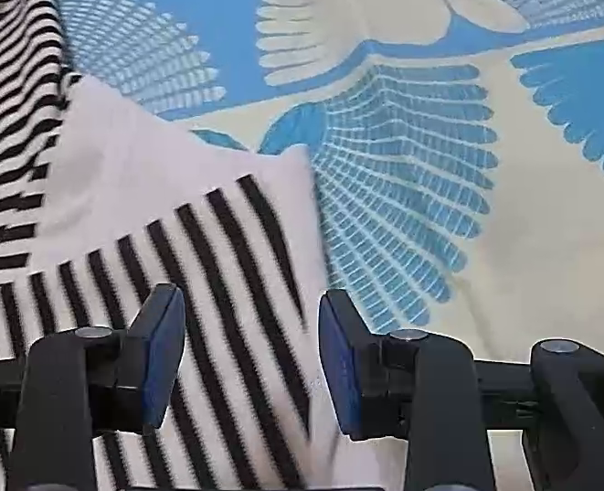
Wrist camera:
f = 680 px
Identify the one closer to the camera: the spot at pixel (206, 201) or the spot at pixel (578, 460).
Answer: spot at pixel (578, 460)
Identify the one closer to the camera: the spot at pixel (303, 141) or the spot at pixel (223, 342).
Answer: spot at pixel (223, 342)
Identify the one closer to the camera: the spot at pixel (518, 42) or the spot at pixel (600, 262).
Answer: spot at pixel (600, 262)
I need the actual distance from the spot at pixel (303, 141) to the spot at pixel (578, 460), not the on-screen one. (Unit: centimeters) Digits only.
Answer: 30.3
